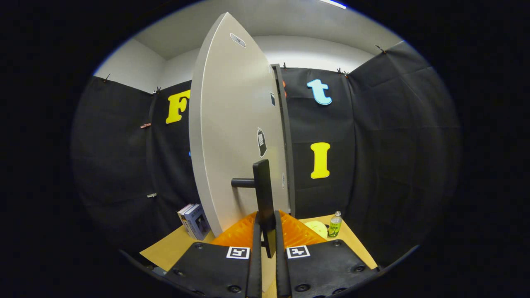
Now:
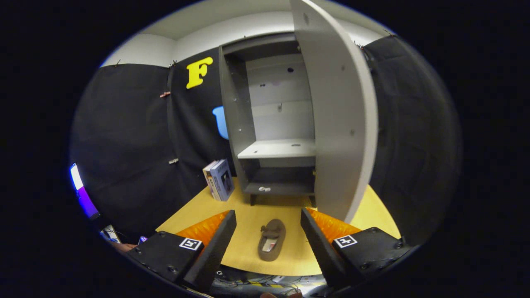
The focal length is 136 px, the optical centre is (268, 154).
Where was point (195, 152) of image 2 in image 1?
[172, 189]
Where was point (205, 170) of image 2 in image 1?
[179, 213]
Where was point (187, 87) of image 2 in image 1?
[166, 121]
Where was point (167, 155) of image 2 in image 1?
[145, 189]
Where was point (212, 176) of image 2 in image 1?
[186, 219]
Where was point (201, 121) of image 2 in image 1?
[178, 161]
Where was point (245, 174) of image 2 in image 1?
hidden
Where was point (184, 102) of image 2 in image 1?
[163, 138]
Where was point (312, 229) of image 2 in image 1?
on the gripper
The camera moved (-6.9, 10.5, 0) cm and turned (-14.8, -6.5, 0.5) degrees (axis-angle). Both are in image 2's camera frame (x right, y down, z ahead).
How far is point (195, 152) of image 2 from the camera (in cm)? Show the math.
In image 1: (172, 189)
Lens distortion: too large to triangulate
Estimated depth ≈ 94.6 cm
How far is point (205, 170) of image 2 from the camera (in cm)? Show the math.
In image 1: (179, 213)
Lens distortion: too large to triangulate
Estimated depth ≈ 63.7 cm
